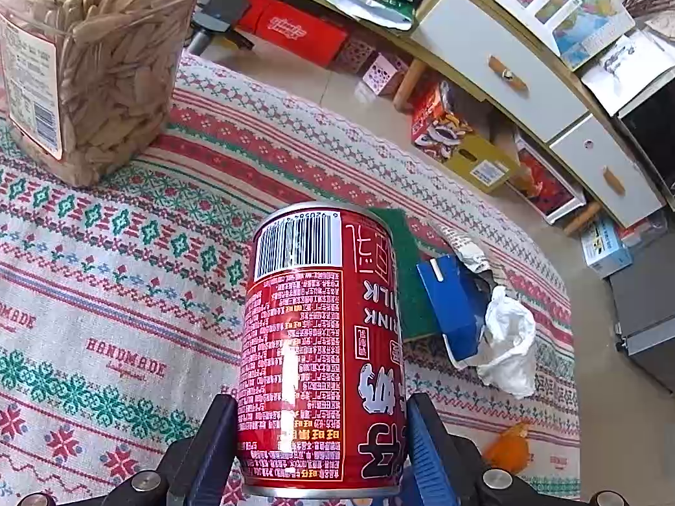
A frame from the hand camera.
What depth would a depth sensor at the camera report for the red drink can?
[A] 9.6 centimeters
[B] 20.8 centimeters
[C] 45.3 centimeters
-> A
How much jaw opening does the red drink can require?
[A] 3.0 centimeters
[B] 4.3 centimeters
-> B
